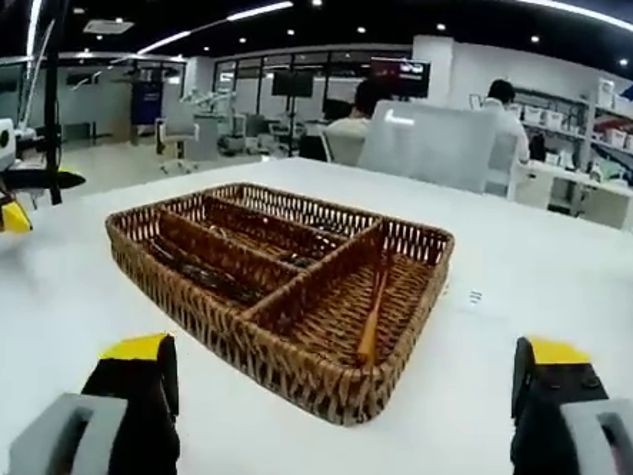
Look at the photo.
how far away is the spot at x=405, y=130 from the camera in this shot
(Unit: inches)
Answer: 38.3 in
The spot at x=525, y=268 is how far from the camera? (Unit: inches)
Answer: 14.5 in
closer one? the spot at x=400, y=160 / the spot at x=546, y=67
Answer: the spot at x=400, y=160
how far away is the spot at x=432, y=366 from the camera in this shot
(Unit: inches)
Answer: 8.5 in
